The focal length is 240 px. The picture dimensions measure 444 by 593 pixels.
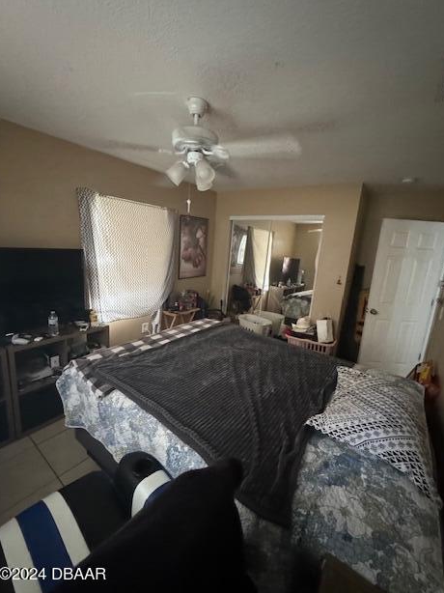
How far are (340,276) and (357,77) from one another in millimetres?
2151

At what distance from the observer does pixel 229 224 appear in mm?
3775

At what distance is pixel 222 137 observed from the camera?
70.5 inches

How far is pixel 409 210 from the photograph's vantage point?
2871mm

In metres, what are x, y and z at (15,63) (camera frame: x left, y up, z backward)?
(1.02, 1.16, -1.19)

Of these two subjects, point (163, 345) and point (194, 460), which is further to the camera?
point (163, 345)

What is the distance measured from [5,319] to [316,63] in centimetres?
258

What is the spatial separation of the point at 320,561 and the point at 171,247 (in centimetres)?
306

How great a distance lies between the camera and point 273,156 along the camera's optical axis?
2.12 metres

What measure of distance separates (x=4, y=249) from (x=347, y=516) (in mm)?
2560

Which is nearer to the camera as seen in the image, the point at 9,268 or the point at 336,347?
the point at 9,268

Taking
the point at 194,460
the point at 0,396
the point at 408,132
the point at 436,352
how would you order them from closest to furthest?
the point at 194,460 < the point at 408,132 < the point at 0,396 < the point at 436,352

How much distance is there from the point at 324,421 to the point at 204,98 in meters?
1.85

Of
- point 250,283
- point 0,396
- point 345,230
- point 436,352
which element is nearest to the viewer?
point 0,396

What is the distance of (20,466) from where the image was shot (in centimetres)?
167

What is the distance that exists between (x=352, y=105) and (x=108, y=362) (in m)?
2.17

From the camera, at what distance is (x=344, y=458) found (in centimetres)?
107

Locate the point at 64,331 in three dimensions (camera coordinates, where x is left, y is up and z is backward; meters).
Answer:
(1.40, -0.31, -2.16)

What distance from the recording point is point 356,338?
3.28m

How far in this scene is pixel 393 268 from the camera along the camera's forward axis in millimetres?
2875

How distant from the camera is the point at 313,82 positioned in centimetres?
115

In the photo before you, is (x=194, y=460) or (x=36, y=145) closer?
(x=194, y=460)

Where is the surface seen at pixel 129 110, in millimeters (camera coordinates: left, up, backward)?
(593, 1198, -1534)
